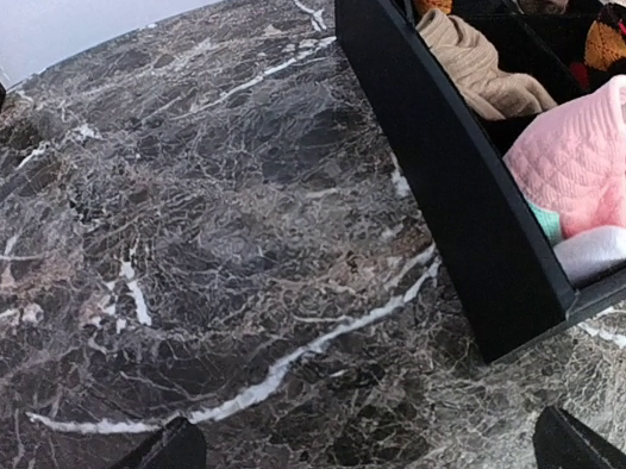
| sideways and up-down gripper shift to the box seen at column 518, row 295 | 5.0 centimetres to the right and 1.3 centimetres up |
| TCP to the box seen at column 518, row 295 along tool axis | 4.6 centimetres |
